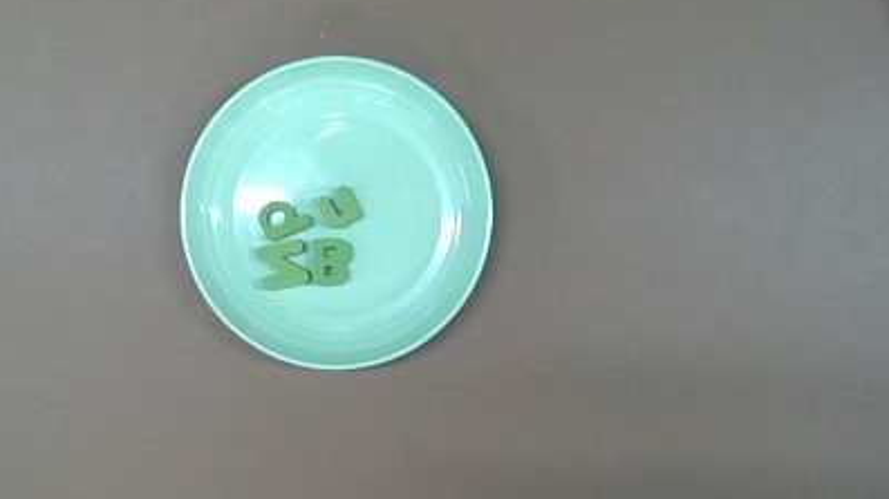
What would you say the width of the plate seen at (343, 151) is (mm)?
About 200 mm across.
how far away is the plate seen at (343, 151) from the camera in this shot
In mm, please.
It's roughly 571 mm from the lens.
